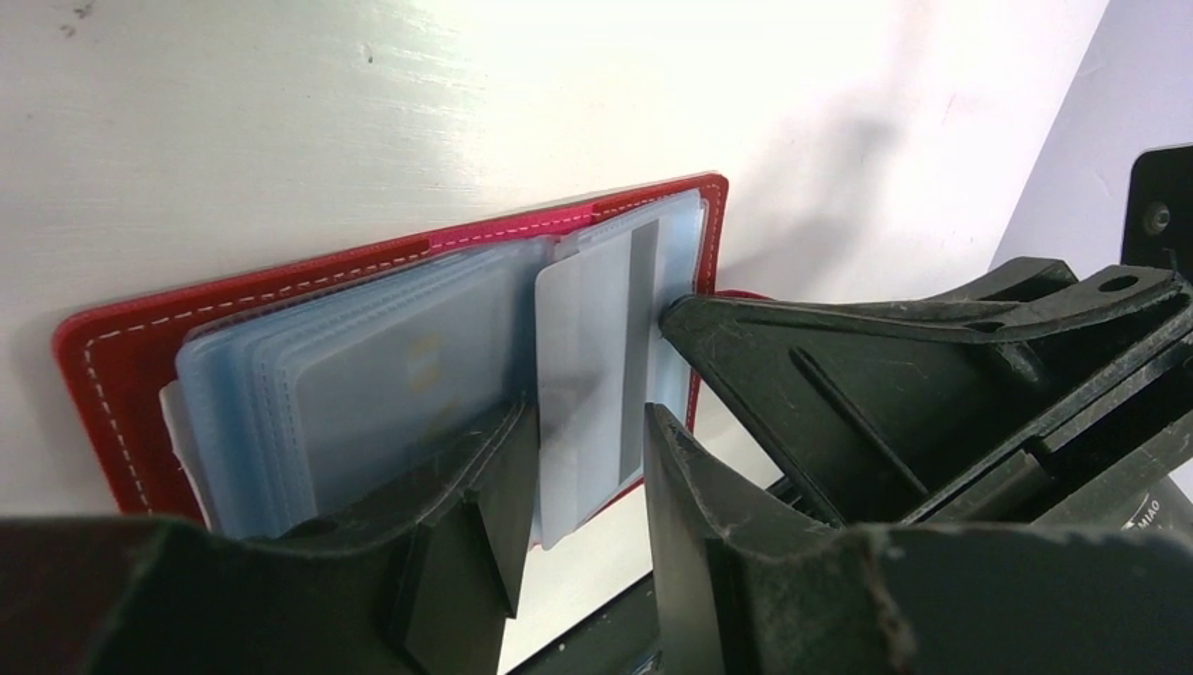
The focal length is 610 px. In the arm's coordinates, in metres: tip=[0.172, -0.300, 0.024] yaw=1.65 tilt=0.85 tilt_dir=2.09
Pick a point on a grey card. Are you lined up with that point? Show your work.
Grey card: pixel (597, 353)
Going straight down, the gripper lands at: (559, 395)
Gap right in the picture ≈ 0.015 m
Gap up in the picture ≈ 0.006 m
Picture right, in the arm's axes = (cos(yaw), sin(yaw)) = (cos(1.65), sin(1.65)) = (-0.079, 0.997)
Picture up, in the arm's axes = (-sin(yaw), cos(yaw)) = (-0.997, -0.079)
Move = gap right · picture right + gap up · picture up = 0.015 · (-0.079, 0.997) + 0.006 · (-0.997, -0.079) = (-0.007, 0.014) m
Goal = tip + move = (0.172, -0.300) + (-0.007, 0.014) = (0.165, -0.286) m
Distance to move = √((-0.007)² + 0.014²) = 0.016 m
Lined up (within 0.02 m)? 0.016 < 0.02, so yes
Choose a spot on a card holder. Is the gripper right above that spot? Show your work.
Card holder: pixel (113, 366)
Going straight down, the gripper lands at: (559, 395)
Gap right in the picture ≈ -0.079 m
Gap up in the picture ≈ 0.046 m
Picture right, in the arm's axes = (cos(yaw), sin(yaw)) = (cos(1.65), sin(1.65)) = (-0.079, 0.997)
Picture up, in the arm's axes = (-sin(yaw), cos(yaw)) = (-0.997, -0.079)
Move = gap right · picture right + gap up · picture up = -0.079 · (-0.079, 0.997) + 0.046 · (-0.997, -0.079) = (-0.040, -0.082) m
Goal = tip + move = (0.172, -0.300) + (-0.040, -0.082) = (0.132, -0.382) m
Distance to move = √((-0.040)² + (-0.082)²) = 0.091 m
Lined up (within 0.02 m)? 0.091 ≥ 0.02, so no
